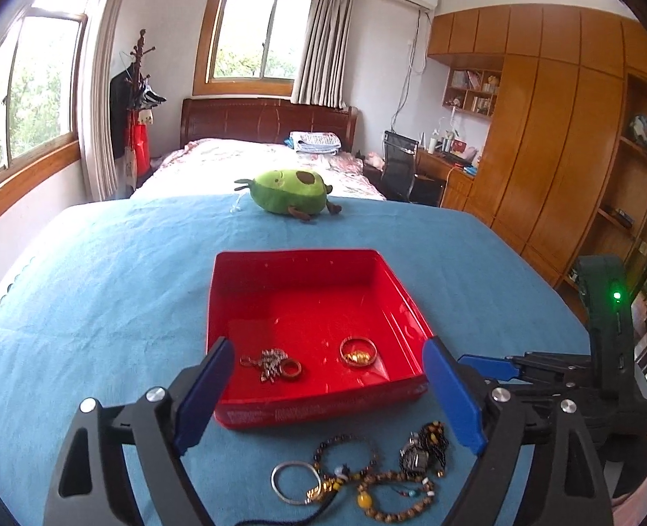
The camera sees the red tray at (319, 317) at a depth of 385 millimetres.
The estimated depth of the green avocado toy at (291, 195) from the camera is 590 millimetres.
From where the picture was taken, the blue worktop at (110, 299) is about 328 millimetres away.
